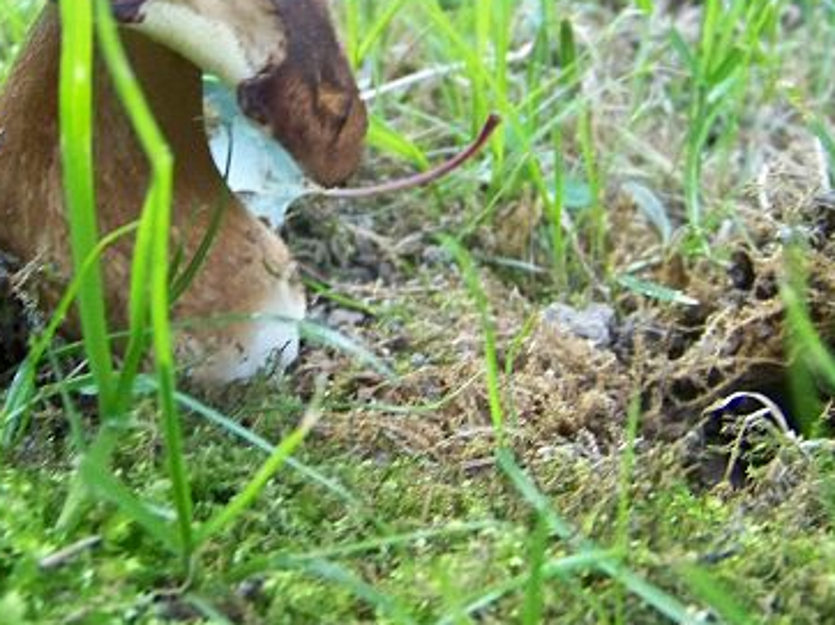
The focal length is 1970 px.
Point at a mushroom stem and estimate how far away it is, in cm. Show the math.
Location: (236, 247)
Edges: (10, 81), (291, 354)
Apparent size = sqrt((291 - 10)^2 + (354 - 81)^2) = 392 px
Real size: about 7.9 cm
Distance from the camera = focal length * real size / apparent size = 1970 * 7.9 / 392 = 39.7 cm
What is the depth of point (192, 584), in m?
0.332
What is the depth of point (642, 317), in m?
0.440
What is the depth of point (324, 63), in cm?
37.2
